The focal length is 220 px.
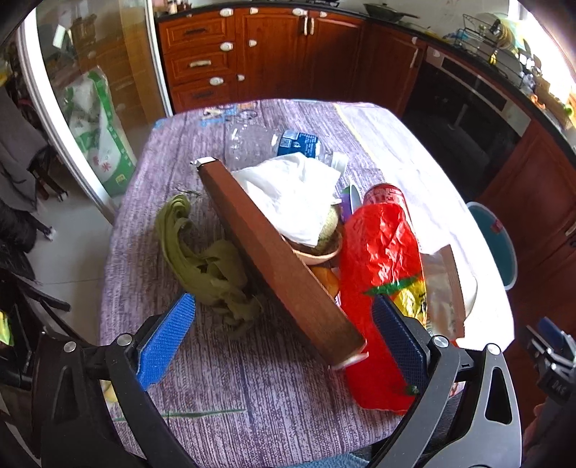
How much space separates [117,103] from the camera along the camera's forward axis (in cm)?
65.0

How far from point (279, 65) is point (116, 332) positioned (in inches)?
56.03

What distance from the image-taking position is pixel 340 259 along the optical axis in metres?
0.212

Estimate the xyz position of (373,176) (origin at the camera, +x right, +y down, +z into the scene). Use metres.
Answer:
(0.142, -0.090, 0.316)

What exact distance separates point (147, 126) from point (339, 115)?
0.948 metres

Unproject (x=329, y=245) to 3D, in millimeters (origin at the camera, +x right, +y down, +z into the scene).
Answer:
(50, 11, 224)

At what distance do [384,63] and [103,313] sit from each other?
149.7cm

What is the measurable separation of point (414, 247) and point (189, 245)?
23.5cm

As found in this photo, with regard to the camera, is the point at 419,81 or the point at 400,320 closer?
the point at 400,320

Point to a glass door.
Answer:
(72, 90)

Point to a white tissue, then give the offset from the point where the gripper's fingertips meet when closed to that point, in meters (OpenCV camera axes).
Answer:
[291, 194], offset (0.010, -0.074, 0.087)

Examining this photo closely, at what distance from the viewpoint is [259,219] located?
0.140 m

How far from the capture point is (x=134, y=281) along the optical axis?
210 mm

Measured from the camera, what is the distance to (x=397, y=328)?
8.2cm

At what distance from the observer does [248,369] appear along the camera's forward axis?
0.572 feet

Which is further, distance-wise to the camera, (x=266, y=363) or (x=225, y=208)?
(x=266, y=363)

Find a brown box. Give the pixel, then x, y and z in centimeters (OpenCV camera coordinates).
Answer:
(277, 252), at (-0.2, 1.0, 12.8)

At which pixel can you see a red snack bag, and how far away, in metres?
(377, 273), 0.170 metres

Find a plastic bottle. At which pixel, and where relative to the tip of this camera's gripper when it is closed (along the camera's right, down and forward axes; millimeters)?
(288,143), offset (8, -144, 123)

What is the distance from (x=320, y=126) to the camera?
0.384m

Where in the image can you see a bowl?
(317,252)

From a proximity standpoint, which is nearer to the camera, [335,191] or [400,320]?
[400,320]

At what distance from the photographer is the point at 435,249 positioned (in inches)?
9.94
